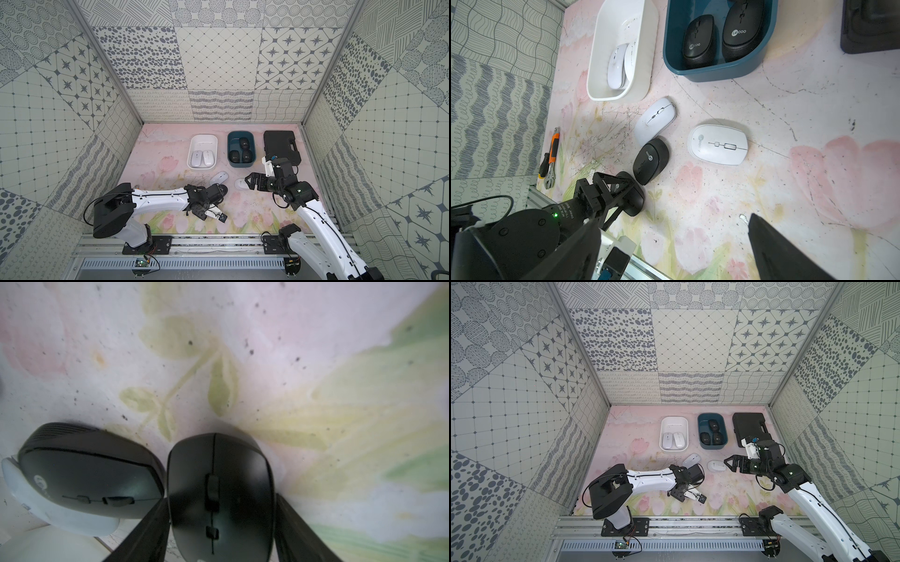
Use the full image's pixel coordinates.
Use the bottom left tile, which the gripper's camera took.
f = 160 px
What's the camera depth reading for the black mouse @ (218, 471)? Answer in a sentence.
Relative to the camera, the black mouse @ (218, 471) sits at a depth of 7.4 cm.

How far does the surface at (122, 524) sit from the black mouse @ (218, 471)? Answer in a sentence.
A straight line from the black mouse @ (218, 471) to the surface at (122, 524) would be 15.5 cm long.

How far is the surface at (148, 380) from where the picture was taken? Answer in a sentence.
The estimated depth of the surface at (148, 380) from the camera is 8.2 cm.

